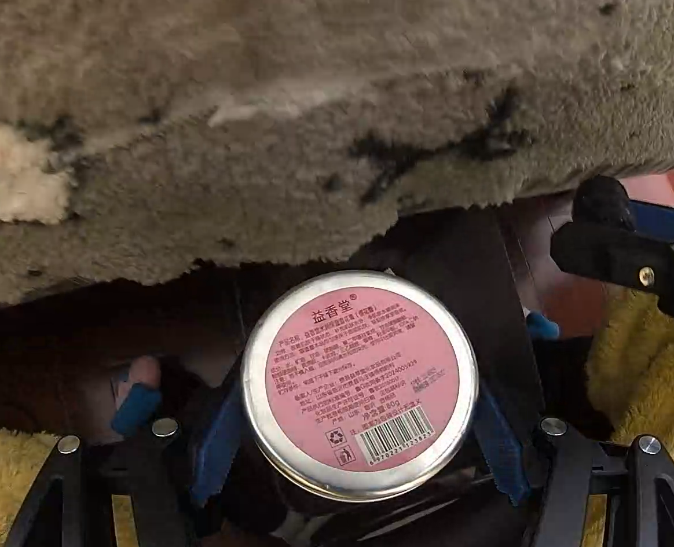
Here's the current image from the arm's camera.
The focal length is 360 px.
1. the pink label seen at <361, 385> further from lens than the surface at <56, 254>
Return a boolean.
false
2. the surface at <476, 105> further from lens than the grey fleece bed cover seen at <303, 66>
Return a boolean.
true
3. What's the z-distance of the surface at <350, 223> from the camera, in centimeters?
16.0 cm
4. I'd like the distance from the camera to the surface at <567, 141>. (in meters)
0.150 m
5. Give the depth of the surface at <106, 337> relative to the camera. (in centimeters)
35.4 cm
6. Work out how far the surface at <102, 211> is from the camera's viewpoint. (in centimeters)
10.6 cm
